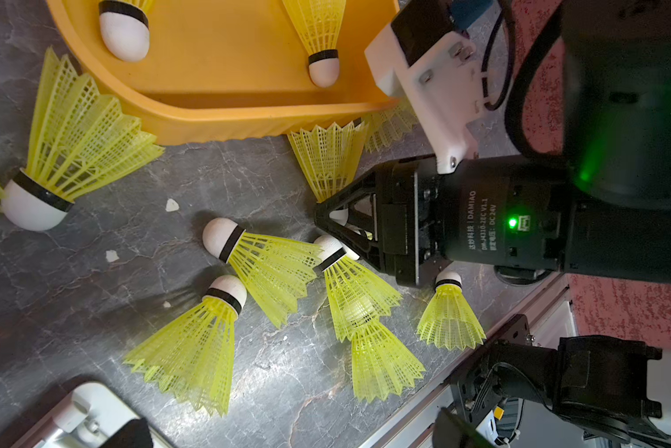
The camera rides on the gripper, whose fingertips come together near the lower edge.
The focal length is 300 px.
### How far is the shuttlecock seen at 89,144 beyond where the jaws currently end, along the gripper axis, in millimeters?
93 millimeters

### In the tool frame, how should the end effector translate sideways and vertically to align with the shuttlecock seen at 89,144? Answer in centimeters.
left 10 centimeters; up 7 centimeters

